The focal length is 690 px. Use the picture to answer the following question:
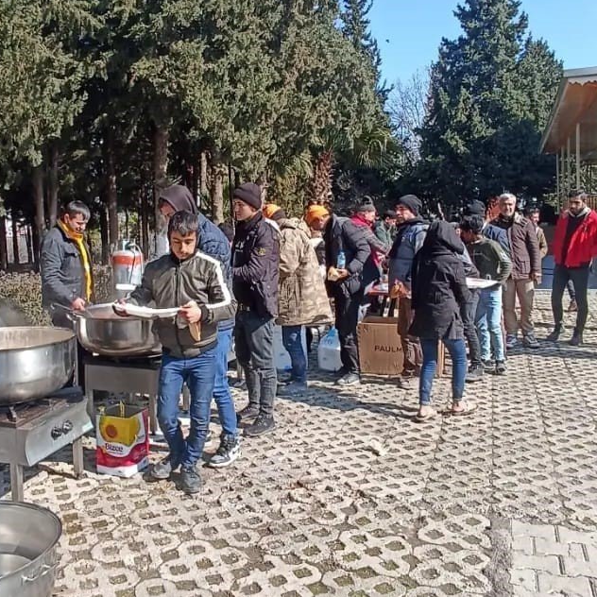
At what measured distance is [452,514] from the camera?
411 cm

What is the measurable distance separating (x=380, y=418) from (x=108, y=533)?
2.67m

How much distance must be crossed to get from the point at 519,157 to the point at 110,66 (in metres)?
21.7

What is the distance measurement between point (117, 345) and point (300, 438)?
165cm

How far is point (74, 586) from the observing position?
3319mm

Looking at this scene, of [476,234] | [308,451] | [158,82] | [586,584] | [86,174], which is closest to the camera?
[586,584]

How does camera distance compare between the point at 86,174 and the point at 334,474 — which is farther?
the point at 86,174

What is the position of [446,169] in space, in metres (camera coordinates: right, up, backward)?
(7.00, 6.18, -32.78)

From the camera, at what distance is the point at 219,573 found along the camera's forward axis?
3445mm

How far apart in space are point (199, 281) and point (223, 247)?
829mm

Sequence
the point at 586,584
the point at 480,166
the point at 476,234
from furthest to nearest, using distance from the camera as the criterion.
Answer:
the point at 480,166 → the point at 476,234 → the point at 586,584

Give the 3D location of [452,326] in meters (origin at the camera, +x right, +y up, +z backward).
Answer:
(1.22, -0.21, -5.58)

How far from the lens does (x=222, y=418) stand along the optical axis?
479cm

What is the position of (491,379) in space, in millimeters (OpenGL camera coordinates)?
(1945, -800, -7185)

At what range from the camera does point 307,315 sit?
6293 millimetres

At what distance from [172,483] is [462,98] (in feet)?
103

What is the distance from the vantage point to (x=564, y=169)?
2475cm

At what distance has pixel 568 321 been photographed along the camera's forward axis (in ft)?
33.3

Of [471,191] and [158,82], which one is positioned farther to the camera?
[471,191]

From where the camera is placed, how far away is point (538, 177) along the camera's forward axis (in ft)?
105

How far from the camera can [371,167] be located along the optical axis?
110 feet

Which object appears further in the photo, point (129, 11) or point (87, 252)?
point (129, 11)

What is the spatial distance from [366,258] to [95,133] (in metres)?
14.1
